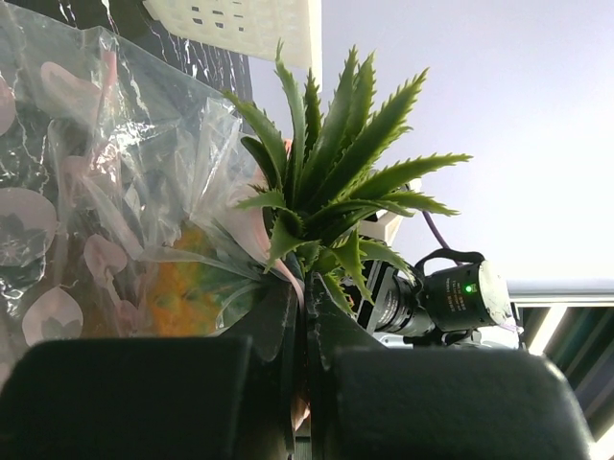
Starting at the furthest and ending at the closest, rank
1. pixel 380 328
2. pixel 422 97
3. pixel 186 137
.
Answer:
pixel 422 97, pixel 380 328, pixel 186 137

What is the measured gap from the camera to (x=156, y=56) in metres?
0.242

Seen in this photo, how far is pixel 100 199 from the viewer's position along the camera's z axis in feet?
0.565

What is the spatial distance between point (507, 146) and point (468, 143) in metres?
0.071

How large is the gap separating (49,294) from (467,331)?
375mm

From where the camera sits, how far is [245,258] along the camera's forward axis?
133 mm

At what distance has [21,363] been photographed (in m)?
0.034

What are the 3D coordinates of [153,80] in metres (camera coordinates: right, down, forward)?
(-0.098, -0.098, 0.236)

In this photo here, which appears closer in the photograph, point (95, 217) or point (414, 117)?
point (95, 217)

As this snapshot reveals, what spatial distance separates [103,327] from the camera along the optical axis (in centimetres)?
16.7

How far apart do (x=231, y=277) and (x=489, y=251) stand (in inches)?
31.86

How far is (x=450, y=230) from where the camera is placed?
80.0 cm

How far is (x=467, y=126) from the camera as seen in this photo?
0.661m

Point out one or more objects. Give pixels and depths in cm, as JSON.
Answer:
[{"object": "leaves", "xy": [326, 163], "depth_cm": 12.0}]

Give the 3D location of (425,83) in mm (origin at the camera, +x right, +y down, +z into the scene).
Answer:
(196, -251, 624)

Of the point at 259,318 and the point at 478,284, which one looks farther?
the point at 478,284

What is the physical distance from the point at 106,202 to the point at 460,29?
23.83 inches

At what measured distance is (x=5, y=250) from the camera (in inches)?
4.89
